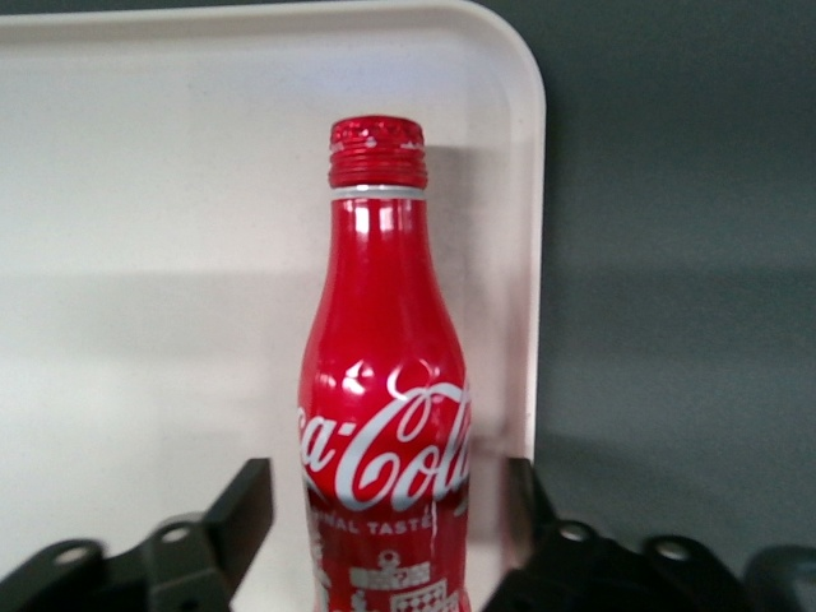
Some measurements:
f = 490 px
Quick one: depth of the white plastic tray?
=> Around 7 in.
